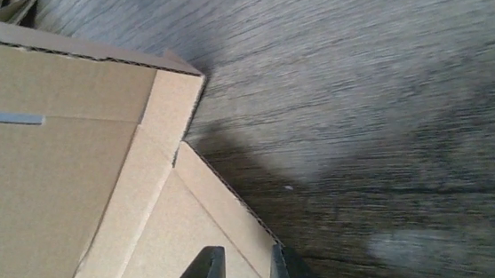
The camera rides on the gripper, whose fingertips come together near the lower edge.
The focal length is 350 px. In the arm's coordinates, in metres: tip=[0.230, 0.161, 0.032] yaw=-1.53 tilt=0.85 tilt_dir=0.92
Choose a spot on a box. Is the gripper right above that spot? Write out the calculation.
Box: at (90, 205)
Going straight down, the gripper lands at: (293, 250)
Offset right in the image ≈ -0.104 m
Offset up in the image ≈ 0.007 m
Image right, in the arm's axes = (cos(yaw), sin(yaw)) = (cos(-1.53), sin(-1.53)) = (0.041, -0.999)
Image up, in the arm's axes = (-sin(yaw), cos(yaw)) = (0.999, 0.041)
Move = offset right × image right + offset up × image up = -0.104 × (0.041, -0.999) + 0.007 × (0.999, 0.041) = (0.003, 0.104) m
Goal = tip + move = (0.230, 0.161) + (0.003, 0.104) = (0.233, 0.265) m
Length of the move = √(0.003² + 0.104²) = 0.104 m
Lined up (within 0.02 m)? 0.104 ≥ 0.02, so no
